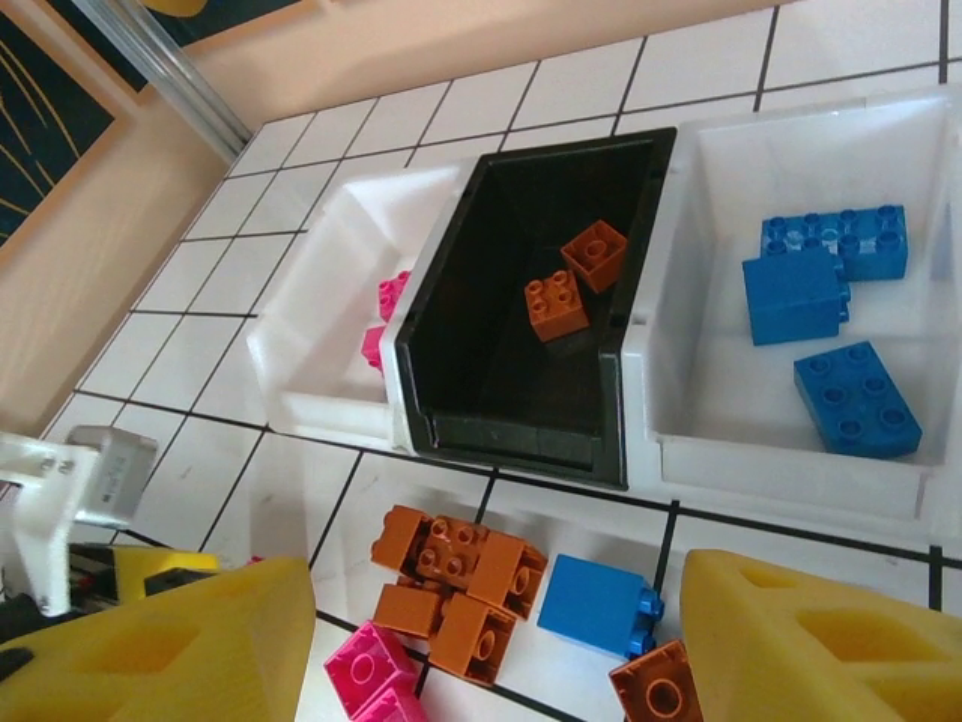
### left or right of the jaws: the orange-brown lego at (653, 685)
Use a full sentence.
Compared with the jaws, the orange-brown lego at (653, 685) is off to the right.

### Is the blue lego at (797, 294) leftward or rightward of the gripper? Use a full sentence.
In the photo, the blue lego at (797, 294) is found to the right of the gripper.

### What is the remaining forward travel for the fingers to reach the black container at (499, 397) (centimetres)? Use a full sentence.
Ignoring sideways offset, the black container at (499, 397) is ahead of the fingertips along the approach axis by 24.2 cm.

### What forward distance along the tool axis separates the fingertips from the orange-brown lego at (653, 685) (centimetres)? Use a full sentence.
The along-axis distance from the fingertips to the orange-brown lego at (653, 685) works out to 8.0 cm.

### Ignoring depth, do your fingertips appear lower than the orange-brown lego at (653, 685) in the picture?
No.

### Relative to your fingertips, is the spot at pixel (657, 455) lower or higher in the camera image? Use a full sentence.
The spot at pixel (657, 455) is higher in the camera image.

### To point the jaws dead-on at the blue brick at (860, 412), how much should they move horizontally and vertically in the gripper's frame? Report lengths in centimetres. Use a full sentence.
In the gripper frame, pointing the fingers straight at the blue brick at (860, 412) calls for a shift of 15.6 cm to the right and 5.4 cm down.

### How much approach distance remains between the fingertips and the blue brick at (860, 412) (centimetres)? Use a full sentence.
To be level with the blue brick at (860, 412), the gripper must still advance 14.4 cm.

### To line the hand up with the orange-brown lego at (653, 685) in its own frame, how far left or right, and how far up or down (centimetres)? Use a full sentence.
The alignment correction needed for the orange-brown lego at (653, 685) in the gripper's frame is 6.4 cm to the right and 13.7 cm down.

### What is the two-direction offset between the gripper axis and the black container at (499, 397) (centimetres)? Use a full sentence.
The sideways and vertical offset from the gripper's axis to the black container at (499, 397) is 0.9 cm to the right and 10.3 cm down.

